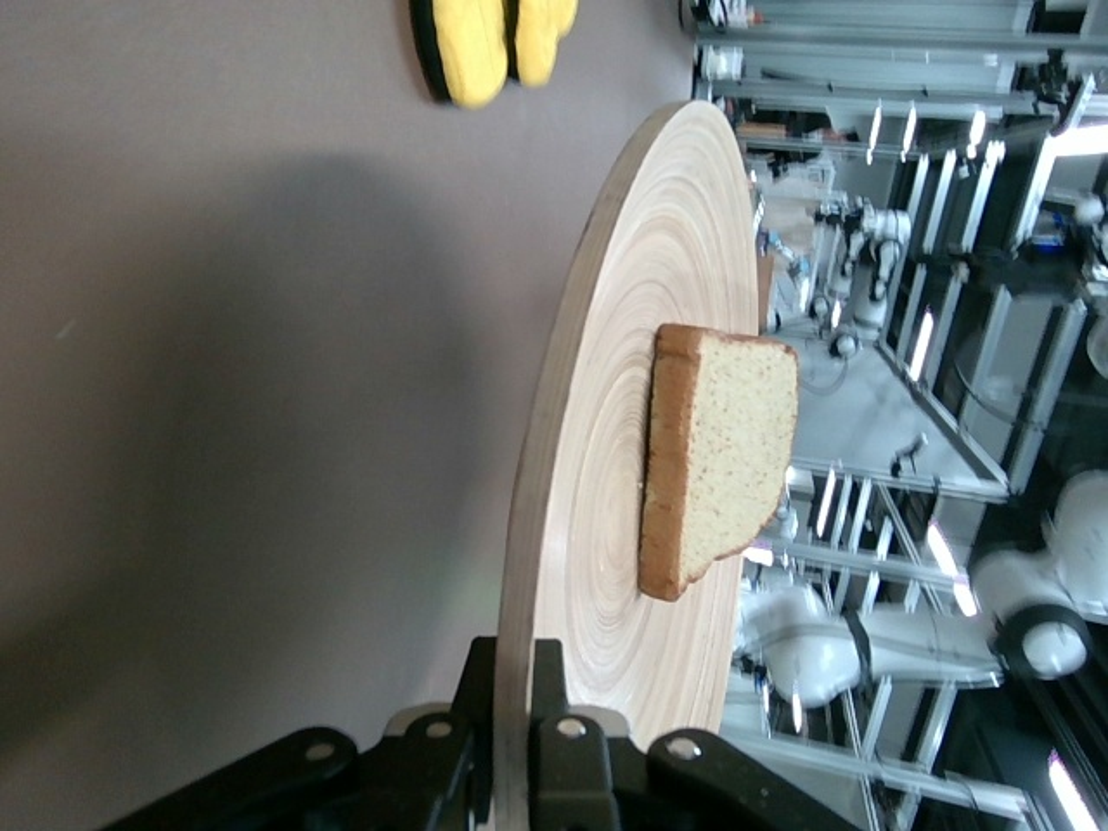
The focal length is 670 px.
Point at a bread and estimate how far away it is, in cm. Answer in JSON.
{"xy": [724, 393], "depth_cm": 25.1}
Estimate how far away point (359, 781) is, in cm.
10.8
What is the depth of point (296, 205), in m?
0.23
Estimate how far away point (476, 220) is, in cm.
39.6
